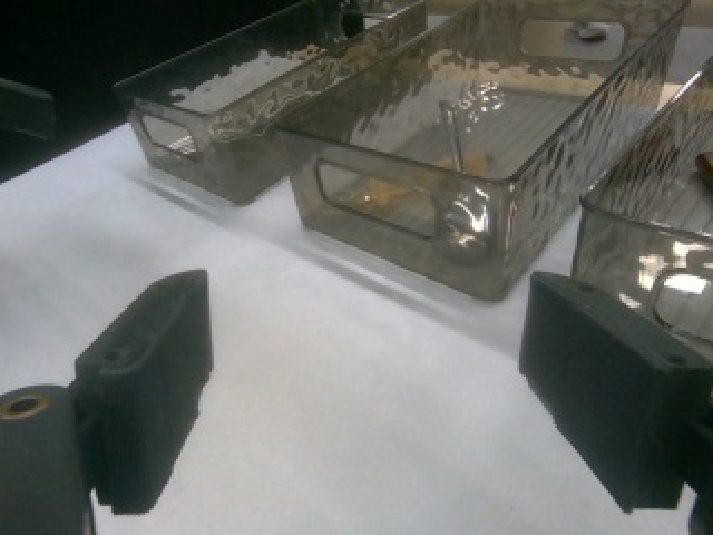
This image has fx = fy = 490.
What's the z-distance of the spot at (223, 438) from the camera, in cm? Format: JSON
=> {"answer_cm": 22.1}
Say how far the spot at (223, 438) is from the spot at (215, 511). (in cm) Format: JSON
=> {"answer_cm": 3.4}
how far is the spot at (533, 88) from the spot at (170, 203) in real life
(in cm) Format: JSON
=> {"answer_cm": 33.4}
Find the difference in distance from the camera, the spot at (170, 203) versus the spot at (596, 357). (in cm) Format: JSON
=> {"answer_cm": 31.0}
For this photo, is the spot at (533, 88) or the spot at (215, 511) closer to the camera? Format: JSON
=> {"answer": "spot at (215, 511)"}
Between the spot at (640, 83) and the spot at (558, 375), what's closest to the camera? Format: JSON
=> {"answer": "spot at (558, 375)"}
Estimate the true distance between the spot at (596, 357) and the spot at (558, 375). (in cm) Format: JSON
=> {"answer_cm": 1.1}
